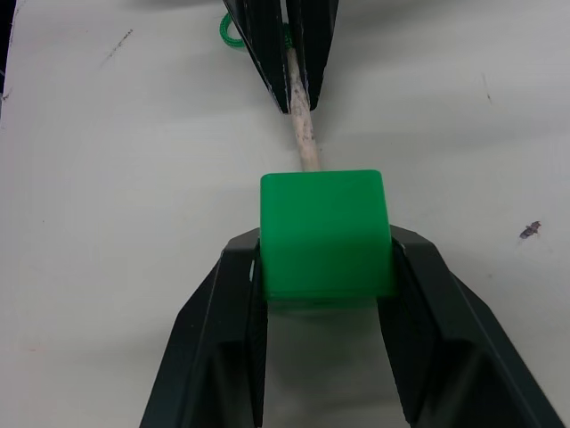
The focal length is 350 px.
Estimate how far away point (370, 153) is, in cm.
11.0
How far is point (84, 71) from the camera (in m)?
0.130
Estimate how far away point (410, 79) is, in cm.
11.9
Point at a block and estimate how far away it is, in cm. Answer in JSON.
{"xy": [325, 242], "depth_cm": 7.3}
